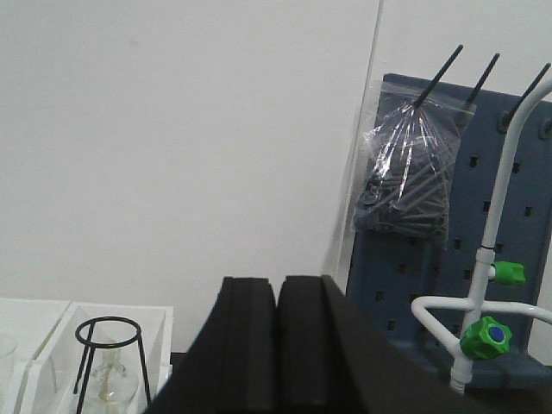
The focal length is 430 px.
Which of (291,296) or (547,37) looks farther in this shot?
(547,37)

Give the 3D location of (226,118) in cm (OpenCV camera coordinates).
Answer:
(-8.6, -13.0, 73.1)

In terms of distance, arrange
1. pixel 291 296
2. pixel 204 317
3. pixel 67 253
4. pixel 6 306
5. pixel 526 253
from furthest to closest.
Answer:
pixel 526 253, pixel 204 317, pixel 67 253, pixel 6 306, pixel 291 296

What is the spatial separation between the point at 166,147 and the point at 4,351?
1.203 ft

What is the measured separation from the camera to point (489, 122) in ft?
2.589

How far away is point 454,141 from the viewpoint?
0.763m

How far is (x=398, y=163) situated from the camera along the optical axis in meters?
0.727

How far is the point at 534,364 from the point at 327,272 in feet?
1.438

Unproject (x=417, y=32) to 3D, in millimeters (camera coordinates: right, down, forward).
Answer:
(251, -289, 766)

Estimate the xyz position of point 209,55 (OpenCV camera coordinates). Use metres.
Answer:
(-0.112, -0.230, 0.710)

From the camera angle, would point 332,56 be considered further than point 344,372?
Yes

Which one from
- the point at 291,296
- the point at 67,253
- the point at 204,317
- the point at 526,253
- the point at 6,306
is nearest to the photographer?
the point at 291,296

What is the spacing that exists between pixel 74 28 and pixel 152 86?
0.462 feet

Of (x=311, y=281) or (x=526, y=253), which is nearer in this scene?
(x=311, y=281)

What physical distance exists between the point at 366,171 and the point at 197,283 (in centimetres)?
36.1

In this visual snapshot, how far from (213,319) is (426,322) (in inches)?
22.86

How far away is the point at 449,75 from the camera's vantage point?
0.790m

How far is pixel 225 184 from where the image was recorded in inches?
29.48

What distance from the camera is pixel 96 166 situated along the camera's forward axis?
0.705m

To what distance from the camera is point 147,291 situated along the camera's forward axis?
75.3 cm

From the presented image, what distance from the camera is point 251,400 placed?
0.226 ft

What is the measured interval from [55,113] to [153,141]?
0.153 m

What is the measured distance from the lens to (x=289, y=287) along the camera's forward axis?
0.352 feet
